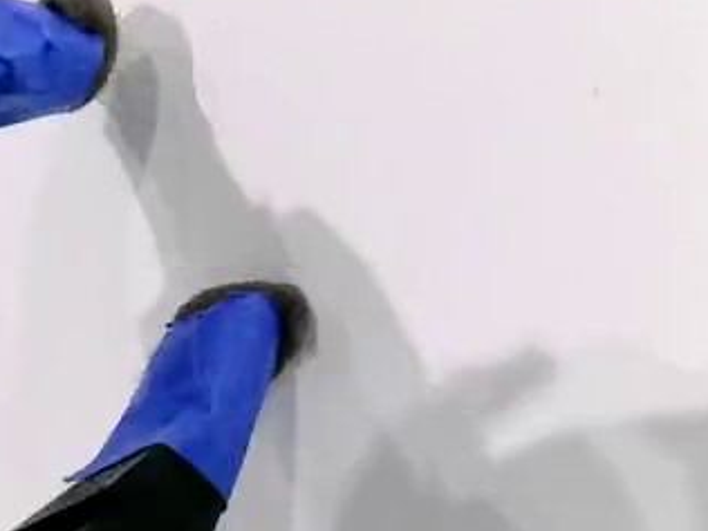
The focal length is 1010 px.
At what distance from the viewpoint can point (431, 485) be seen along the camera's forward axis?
14.5cm

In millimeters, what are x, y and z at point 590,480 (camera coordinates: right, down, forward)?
(30, 27, 133)

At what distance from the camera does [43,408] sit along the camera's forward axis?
17.9 centimetres

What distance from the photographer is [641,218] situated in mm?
119

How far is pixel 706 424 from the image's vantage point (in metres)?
0.123

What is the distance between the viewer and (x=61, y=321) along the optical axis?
0.564ft

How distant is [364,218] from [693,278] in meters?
0.043

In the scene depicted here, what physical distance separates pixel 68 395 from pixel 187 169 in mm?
50

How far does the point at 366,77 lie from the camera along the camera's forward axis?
13.1cm

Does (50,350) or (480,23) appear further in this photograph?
(50,350)

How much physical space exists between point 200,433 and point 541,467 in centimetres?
5.0

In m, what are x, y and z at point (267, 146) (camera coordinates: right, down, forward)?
(-0.012, -0.017, 0.142)

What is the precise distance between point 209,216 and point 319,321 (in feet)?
0.075

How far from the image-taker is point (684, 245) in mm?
117

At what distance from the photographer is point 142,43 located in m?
0.148

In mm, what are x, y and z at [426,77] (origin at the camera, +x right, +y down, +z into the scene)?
(9, -24, 127)

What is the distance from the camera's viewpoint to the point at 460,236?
13.1 cm

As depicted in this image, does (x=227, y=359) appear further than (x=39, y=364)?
No

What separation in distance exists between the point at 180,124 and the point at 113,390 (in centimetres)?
4.9

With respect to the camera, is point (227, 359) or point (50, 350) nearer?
point (227, 359)
